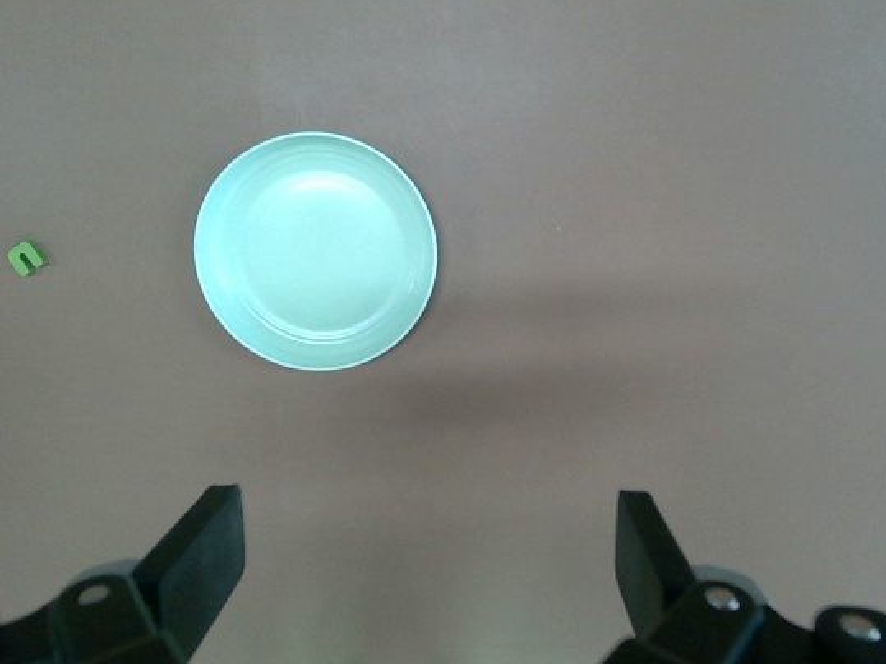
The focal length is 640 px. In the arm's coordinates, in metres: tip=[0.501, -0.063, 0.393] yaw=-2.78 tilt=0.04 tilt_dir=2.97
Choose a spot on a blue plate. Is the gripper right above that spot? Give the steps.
Blue plate: at (314, 229)
Where the gripper would land: (446, 280)
Offset right in the image ≈ -0.112 m
Offset up in the image ≈ 0.047 m
Image right, in the arm's axes = (cos(yaw), sin(yaw)) = (cos(-2.78), sin(-2.78)) = (-0.935, -0.354)
Image up, in the arm's axes = (-sin(yaw), cos(yaw)) = (0.354, -0.935)
Move = offset right * image right + offset up * image up = -0.112 * (-0.935, -0.354) + 0.047 * (0.354, -0.935) = (0.121, -0.004) m
New position = tip + move = (0.501, -0.063) + (0.121, -0.004) = (0.622, -0.067) m
Length of the move = sqrt(0.121^2 + (-0.004)^2) = 0.121 m
Lined up (within 0.02 m)? 0.121 >= 0.02, so no
